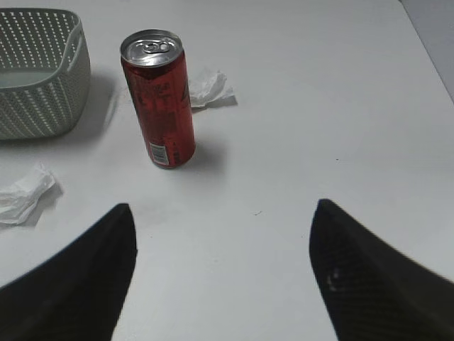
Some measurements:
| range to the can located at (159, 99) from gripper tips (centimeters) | 21.8 |
